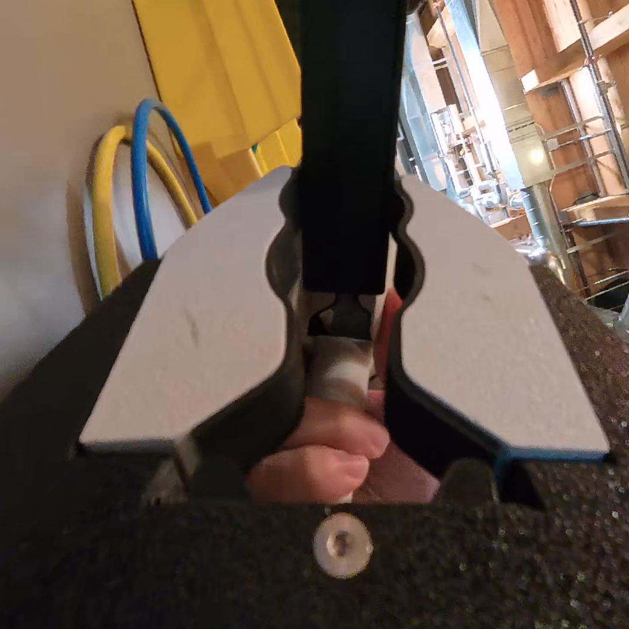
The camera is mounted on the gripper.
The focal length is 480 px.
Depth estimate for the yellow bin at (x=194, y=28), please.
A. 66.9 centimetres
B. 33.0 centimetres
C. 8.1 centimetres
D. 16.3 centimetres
B
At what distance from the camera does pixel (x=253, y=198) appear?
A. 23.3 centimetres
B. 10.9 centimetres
B
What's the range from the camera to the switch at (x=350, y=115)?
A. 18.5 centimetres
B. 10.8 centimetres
B
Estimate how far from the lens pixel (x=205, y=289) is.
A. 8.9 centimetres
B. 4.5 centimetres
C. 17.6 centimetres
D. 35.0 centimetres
A
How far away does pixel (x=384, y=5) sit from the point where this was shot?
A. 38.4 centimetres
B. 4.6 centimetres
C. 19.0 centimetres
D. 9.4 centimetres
D
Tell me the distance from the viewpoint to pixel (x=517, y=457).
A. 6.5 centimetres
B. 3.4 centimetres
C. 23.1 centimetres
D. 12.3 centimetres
A
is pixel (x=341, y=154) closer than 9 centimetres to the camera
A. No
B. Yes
A
